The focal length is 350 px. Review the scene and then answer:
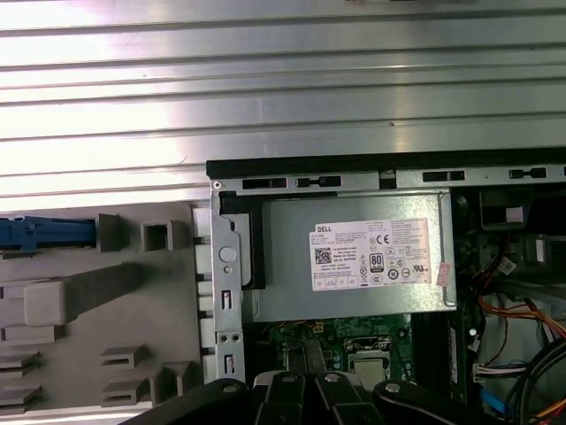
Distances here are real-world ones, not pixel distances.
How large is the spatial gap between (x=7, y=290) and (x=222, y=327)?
0.955 feet

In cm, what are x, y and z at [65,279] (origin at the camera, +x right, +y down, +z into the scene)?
(-15.3, 4.4, 24.3)

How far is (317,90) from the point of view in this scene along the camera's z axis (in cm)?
38.8

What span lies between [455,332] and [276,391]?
0.30 meters

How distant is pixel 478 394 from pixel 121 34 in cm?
53.0

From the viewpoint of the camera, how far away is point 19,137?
1.243ft

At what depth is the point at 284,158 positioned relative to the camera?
21.5 cm

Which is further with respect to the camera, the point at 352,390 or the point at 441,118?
the point at 441,118

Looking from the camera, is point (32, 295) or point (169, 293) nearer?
point (32, 295)

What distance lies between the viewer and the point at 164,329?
36.9 centimetres

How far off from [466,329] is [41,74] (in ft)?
1.73

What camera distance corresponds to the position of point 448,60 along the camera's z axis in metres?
0.39

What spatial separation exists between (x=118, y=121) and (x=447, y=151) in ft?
1.09

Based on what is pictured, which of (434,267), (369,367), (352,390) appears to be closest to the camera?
(352,390)

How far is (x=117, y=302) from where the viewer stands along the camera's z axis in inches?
14.52

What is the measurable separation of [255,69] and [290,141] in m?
0.09

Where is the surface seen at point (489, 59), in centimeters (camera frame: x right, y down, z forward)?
(23.4, -17.9, 39.3)

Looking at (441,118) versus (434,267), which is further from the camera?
(441,118)

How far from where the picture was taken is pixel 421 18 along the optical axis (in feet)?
1.29

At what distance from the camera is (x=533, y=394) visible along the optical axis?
366 millimetres

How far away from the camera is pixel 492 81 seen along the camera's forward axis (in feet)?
1.29

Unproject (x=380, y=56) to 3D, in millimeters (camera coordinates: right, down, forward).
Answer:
(109, -181, 391)

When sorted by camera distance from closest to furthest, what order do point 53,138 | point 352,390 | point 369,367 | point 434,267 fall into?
1. point 352,390
2. point 434,267
3. point 369,367
4. point 53,138
